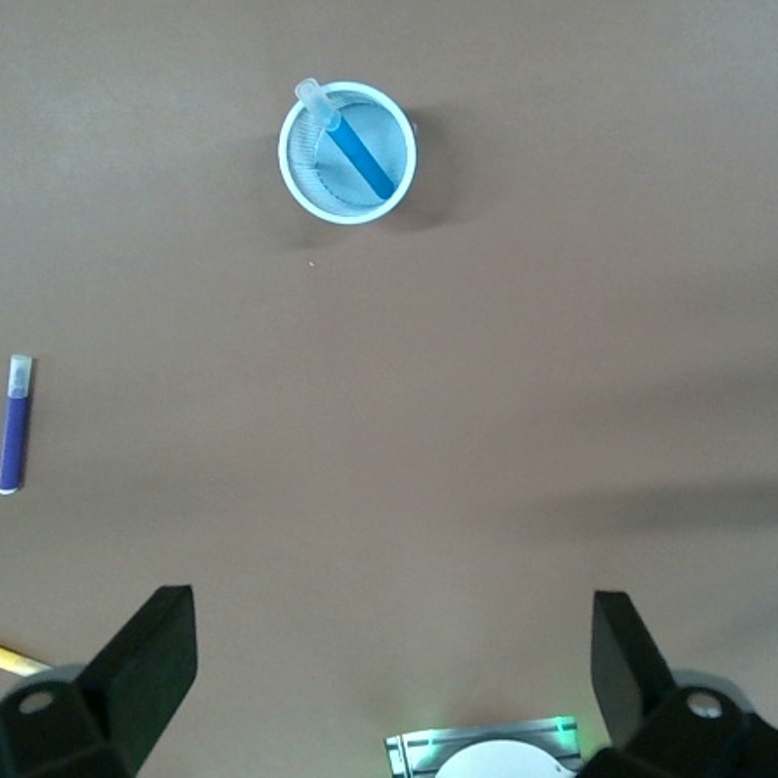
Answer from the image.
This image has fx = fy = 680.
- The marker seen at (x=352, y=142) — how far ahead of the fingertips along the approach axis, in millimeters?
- 321 millimeters
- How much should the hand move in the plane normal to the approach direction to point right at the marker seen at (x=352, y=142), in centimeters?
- Left 4.9 centimeters; up 17.4 centimeters
